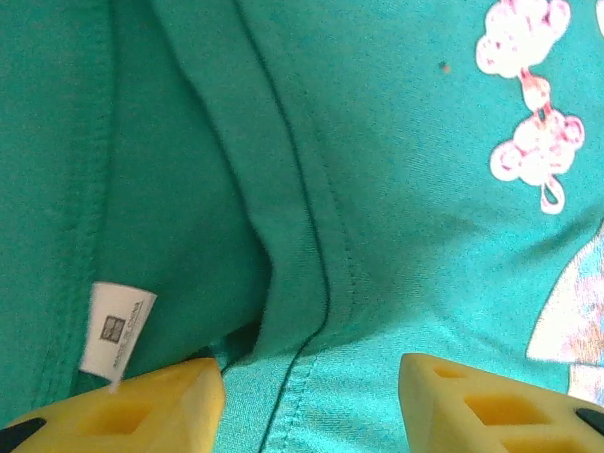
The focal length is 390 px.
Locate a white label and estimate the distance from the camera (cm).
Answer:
(114, 329), 7.8 cm

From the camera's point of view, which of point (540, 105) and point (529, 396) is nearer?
point (529, 396)

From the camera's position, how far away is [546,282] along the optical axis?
12.5 centimetres

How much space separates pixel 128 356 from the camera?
0.079m

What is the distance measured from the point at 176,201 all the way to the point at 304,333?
42mm

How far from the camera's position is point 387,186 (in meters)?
0.101

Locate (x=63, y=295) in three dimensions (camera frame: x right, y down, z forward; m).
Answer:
(-0.047, 0.014, 0.076)

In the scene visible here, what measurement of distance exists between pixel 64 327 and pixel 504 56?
13.0 centimetres

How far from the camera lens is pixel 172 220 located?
0.083m

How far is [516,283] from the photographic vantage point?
120mm

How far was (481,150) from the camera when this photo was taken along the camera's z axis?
111 millimetres

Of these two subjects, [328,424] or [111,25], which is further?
[328,424]

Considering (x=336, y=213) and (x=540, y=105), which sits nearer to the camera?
(x=336, y=213)

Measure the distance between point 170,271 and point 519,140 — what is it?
10.5 cm

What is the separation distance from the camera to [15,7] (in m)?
0.069

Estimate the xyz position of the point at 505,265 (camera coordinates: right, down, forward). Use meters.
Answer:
(0.061, 0.012, 0.117)

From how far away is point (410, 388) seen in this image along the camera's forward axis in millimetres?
84

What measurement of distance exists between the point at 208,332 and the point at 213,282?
0.036 ft
